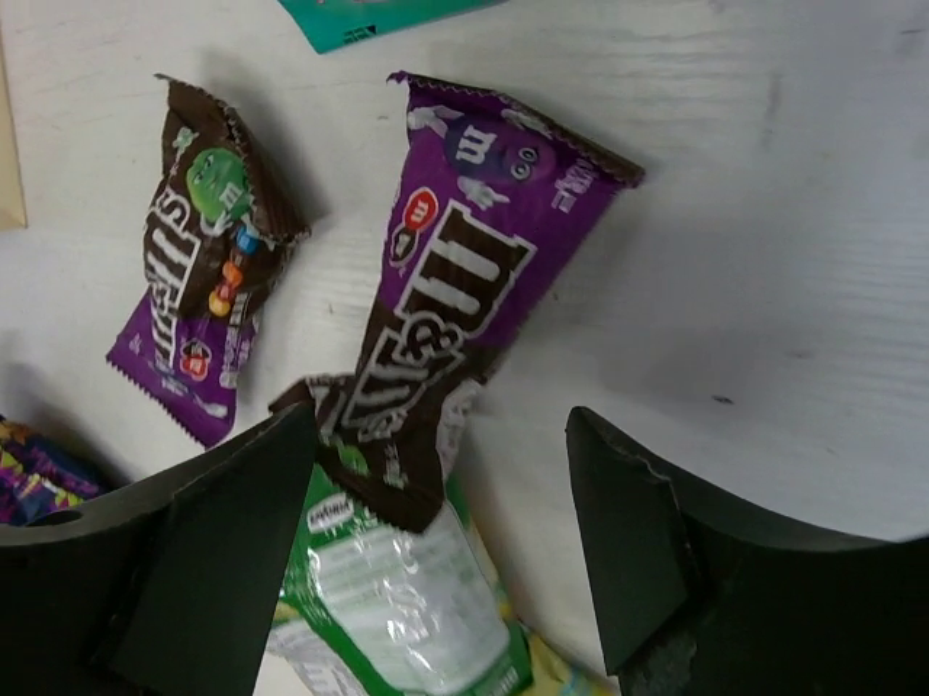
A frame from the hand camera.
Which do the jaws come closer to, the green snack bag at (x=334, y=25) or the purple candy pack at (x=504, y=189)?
purple candy pack
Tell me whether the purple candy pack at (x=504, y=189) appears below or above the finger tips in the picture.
above
